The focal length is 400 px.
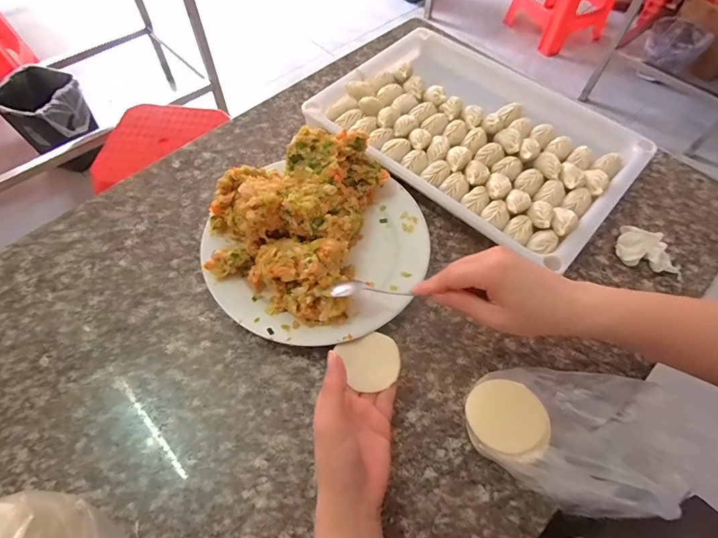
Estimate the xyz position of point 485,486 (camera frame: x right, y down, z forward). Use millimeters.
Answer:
(113, 194, 354)

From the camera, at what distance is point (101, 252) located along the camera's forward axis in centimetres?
46.6

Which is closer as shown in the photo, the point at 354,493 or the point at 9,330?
the point at 354,493

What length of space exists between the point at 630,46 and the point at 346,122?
2.09 meters

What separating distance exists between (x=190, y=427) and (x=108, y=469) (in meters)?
0.08

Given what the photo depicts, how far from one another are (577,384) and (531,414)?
0.07m

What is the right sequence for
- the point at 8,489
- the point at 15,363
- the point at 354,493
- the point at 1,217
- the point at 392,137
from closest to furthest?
the point at 354,493
the point at 8,489
the point at 15,363
the point at 392,137
the point at 1,217

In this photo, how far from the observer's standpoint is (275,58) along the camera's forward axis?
2092 millimetres

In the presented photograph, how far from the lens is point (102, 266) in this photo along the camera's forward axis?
45.8cm

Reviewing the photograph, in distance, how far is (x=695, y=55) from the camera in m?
1.67

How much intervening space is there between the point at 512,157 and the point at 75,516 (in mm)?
565

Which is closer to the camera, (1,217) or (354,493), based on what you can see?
(354,493)

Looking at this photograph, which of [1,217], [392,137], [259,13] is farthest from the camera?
[259,13]

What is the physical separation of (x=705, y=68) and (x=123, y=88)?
7.803 ft

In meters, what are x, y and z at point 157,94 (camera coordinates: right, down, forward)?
(-0.886, -0.765, 1.789)

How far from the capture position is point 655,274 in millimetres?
470

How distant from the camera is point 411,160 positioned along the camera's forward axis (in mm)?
495

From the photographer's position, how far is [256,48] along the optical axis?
2176mm

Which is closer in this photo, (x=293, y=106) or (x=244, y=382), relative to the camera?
(x=244, y=382)

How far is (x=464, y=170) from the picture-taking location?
49.6cm

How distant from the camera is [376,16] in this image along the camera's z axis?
6.739 feet

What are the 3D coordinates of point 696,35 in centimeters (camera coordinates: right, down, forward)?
(137.1, -95.0, 170.4)

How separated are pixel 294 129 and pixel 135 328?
0.34m
